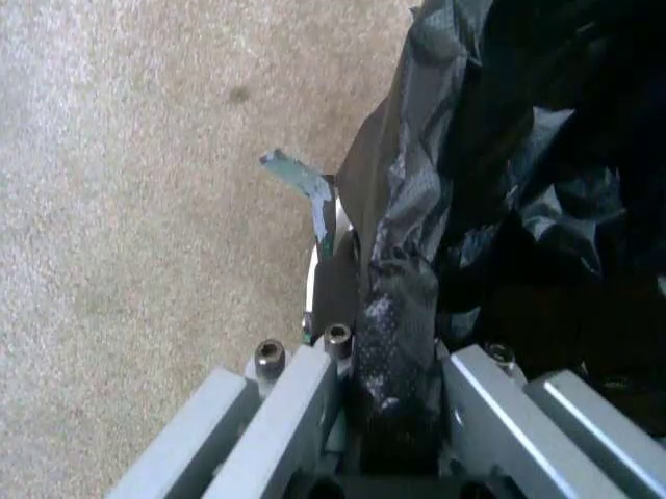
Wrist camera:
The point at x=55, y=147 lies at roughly 28.1 cm from the camera.
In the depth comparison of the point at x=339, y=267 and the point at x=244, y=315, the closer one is the point at x=339, y=267.
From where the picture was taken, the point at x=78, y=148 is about 28.5 cm away.
